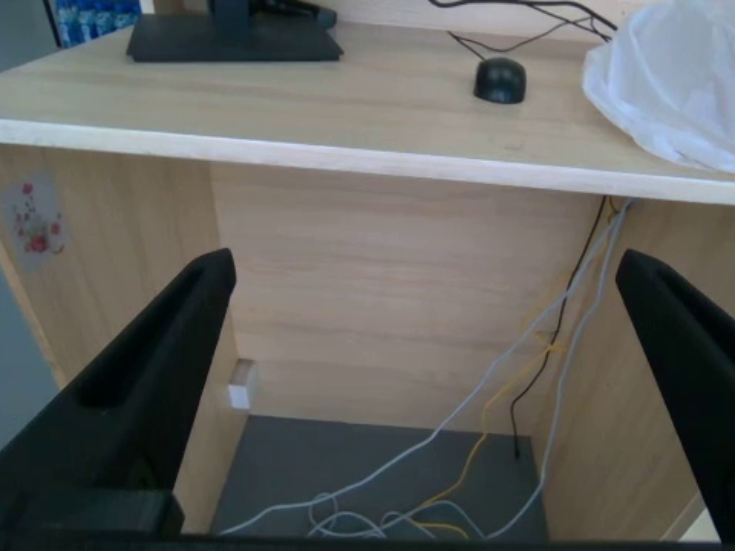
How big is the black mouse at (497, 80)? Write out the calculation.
Actual size ≈ 5.1 cm
Edges: (475, 80), (525, 80)
Size in the image = 525 - 475 = 50 px
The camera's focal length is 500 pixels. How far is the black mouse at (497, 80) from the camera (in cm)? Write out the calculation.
Depth = focal length × actual size / size in the image = 500 × 5.1 / 50 = 51.0 cm
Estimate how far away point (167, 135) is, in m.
0.384
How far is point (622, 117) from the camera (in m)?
0.432
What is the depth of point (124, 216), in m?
0.683
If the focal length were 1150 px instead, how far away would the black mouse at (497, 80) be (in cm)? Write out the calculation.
Depth = focal length × actual size / size in the image = 1150 × 5.1 / 50 = 117.3 cm
